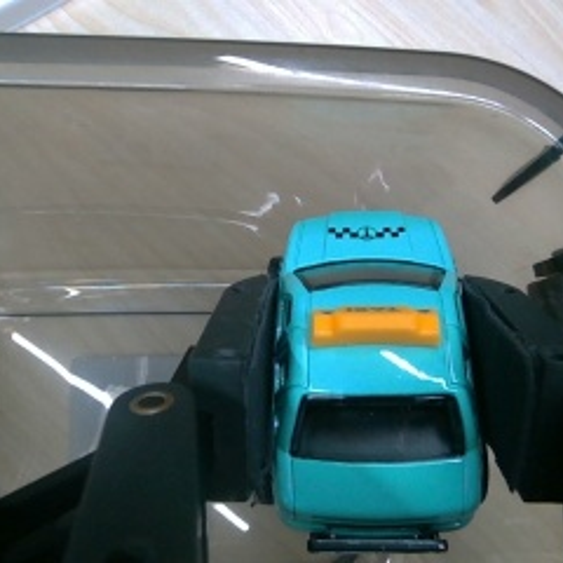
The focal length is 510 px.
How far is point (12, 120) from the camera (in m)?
0.212
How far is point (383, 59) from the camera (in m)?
0.090
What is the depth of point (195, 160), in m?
0.215
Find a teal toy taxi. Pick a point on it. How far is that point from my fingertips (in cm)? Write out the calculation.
Where the fingertips would meet: pixel (365, 310), depth ≈ 11.2 cm
Teal toy taxi: pixel (369, 367), depth ≈ 8.2 cm
Ahead = object depth - fingertip depth = 8.2 - 11.2 = -3.0 cm
Right of the fingertips ≈ -0.2 cm
Down from the fingertips ≈ 0.7 cm
Distance = √(ahead² + right² + down²) = √((-3.0)² + (-0.2)² + 0.7²) = 3.1 cm
